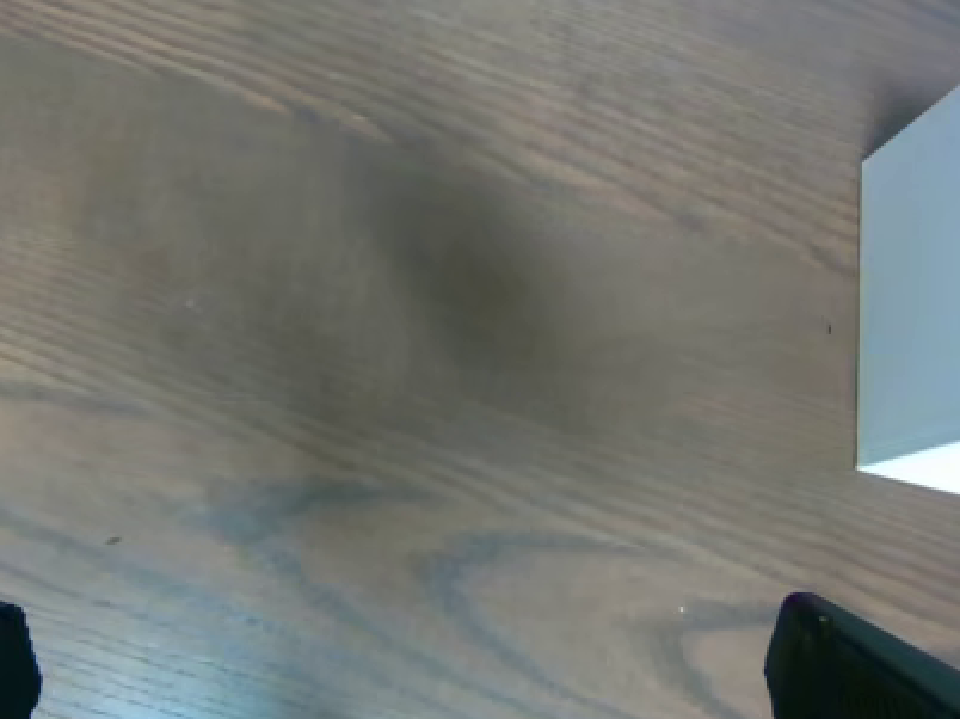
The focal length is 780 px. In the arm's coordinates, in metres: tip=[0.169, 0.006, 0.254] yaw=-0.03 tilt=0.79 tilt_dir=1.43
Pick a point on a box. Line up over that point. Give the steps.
Box: pixel (942, 268)
Spot straight below the gripper: (312, 627)
Offset right in the image ~ 0.291 m
Offset up in the image ~ 0.165 m
Image right, in the arm's axes = (cos(yaw), sin(yaw)) = (cos(-0.03), sin(-0.03)) = (1.000, -0.030)
Image up, in the arm's axes = (-sin(yaw), cos(yaw)) = (0.030, 1.000)
Move = offset right * image right + offset up * image up = 0.291 * (1.000, -0.030) + 0.165 * (0.030, 1.000) = (0.296, 0.156) m
Target = tip + move = (0.169, 0.006) + (0.296, 0.156) = (0.465, 0.162) m
Length of the move = sqrt(0.296**2 + 0.156**2) = 0.335 m
Lined up already (within 0.02 m)? 0.335 >= 0.02, so no
